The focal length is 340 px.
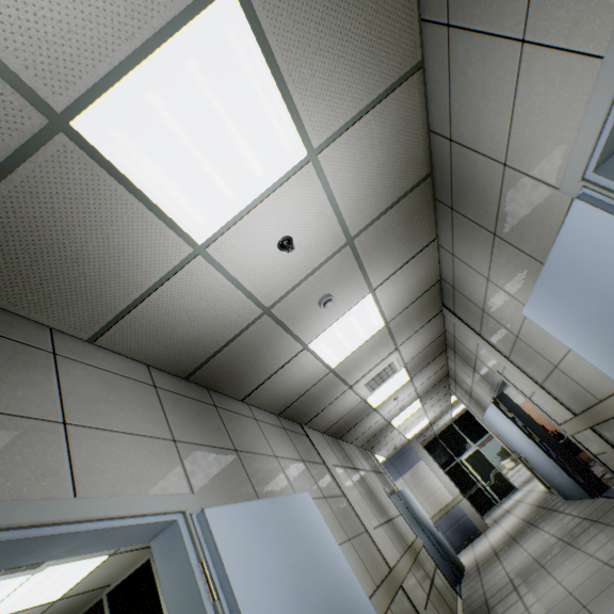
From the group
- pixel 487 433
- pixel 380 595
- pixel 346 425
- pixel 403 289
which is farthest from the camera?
pixel 487 433

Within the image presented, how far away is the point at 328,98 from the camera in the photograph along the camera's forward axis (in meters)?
2.09

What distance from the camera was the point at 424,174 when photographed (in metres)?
3.09

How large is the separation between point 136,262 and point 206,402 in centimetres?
161

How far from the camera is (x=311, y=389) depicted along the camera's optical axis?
191 inches

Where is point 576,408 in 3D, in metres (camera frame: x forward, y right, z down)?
(4.20, 3.24, 1.22)

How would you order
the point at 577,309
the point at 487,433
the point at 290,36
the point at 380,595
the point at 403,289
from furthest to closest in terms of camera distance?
the point at 487,433
the point at 403,289
the point at 380,595
the point at 577,309
the point at 290,36

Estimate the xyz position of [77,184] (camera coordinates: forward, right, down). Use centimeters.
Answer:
(166, -114, -61)

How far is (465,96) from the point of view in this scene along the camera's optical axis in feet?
7.35

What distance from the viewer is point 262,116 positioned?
1942 millimetres

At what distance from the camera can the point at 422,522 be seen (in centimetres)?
825

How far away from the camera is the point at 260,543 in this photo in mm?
2162

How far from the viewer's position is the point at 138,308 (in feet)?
7.68

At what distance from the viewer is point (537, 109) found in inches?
74.8

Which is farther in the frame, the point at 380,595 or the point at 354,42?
the point at 380,595

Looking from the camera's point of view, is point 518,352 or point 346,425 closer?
point 518,352

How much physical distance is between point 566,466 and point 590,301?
534 centimetres

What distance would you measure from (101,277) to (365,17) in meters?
2.15

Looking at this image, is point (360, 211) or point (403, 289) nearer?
point (360, 211)

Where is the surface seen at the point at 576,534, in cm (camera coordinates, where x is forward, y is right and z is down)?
(514, 394, 333)

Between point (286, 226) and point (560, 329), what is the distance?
241cm

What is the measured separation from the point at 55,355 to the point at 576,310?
3525 mm

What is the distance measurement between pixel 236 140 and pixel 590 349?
3025mm
